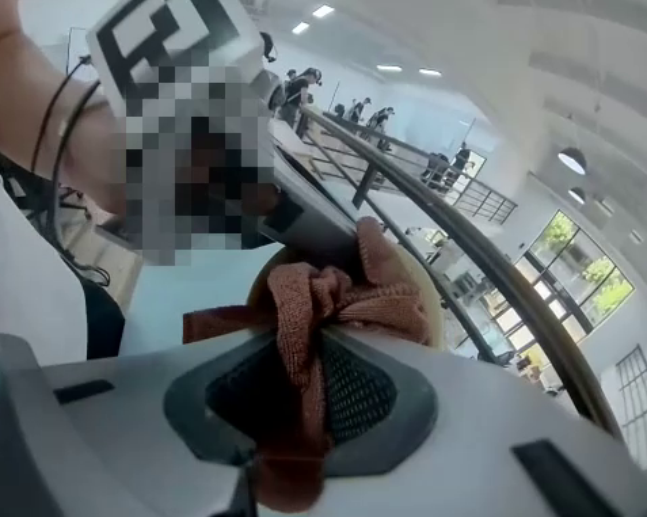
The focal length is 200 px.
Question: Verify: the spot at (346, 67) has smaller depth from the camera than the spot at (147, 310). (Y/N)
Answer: N

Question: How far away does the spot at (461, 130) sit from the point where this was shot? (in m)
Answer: approximately 4.04 m

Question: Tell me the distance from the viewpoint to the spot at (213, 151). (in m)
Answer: approximately 0.06 m

